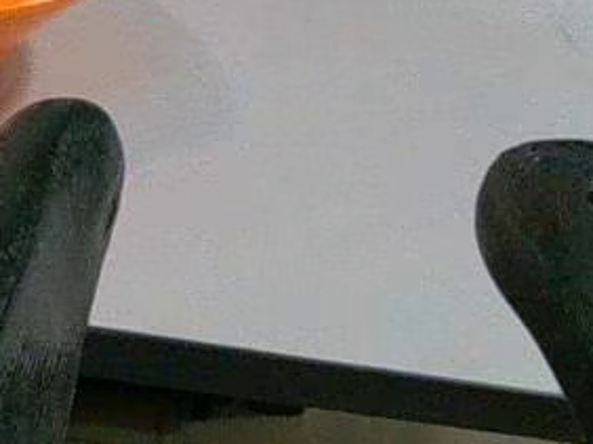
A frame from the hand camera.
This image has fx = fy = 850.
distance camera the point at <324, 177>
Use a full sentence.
The image puts the point at <324, 177> at a depth of 28 centimeters.
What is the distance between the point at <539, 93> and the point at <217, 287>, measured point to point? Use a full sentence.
The real-world distance between the point at <539, 93> and the point at <217, 287> is approximately 21 centimeters.
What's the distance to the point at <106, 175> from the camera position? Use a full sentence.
From the look of it, the point at <106, 175> is 10 centimeters from the camera.
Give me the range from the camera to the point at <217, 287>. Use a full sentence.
The point at <217, 287> lies at roughly 22 centimeters from the camera.
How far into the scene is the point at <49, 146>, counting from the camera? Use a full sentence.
The point at <49, 146> lies at roughly 8 centimeters from the camera.
